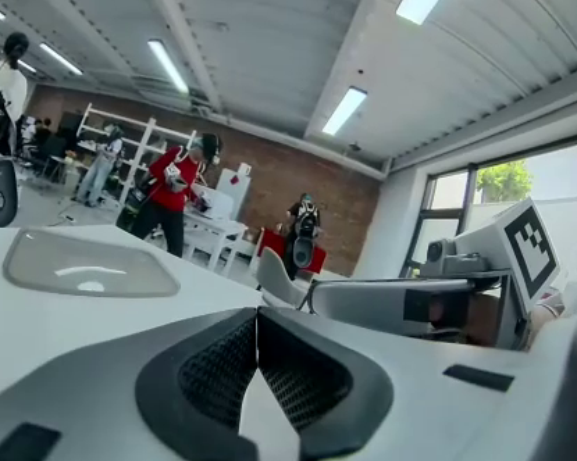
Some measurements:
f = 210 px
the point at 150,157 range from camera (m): 3.50
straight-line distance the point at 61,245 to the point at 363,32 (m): 2.56
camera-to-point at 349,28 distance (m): 1.29
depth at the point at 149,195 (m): 1.38
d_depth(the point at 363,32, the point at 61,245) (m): 1.14
